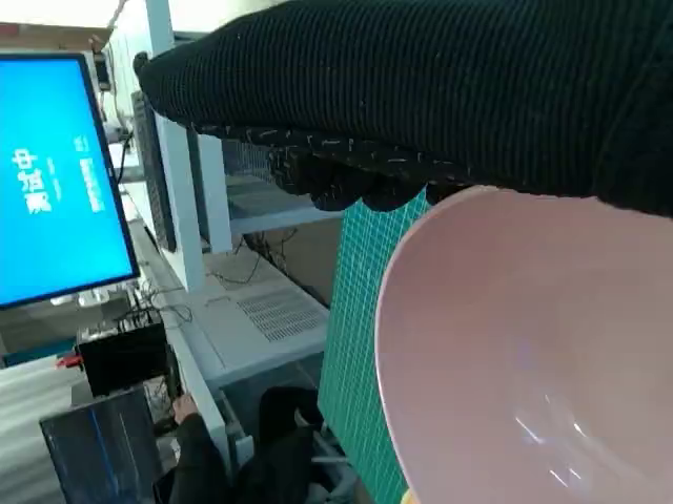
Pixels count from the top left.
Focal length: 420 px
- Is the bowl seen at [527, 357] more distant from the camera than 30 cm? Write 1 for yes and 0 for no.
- 0
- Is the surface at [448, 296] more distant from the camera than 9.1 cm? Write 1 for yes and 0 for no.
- 1
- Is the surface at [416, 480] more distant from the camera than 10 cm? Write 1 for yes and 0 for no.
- 1
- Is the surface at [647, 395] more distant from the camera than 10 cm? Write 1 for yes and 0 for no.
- 1
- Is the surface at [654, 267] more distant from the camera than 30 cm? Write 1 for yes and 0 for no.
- 0
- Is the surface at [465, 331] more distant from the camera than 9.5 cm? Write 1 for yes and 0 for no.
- 1
